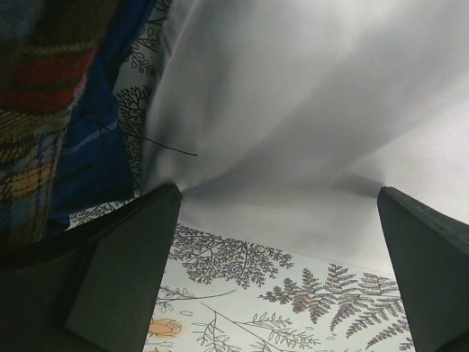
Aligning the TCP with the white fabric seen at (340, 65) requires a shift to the right.
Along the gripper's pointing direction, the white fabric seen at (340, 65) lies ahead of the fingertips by 2.3 cm.
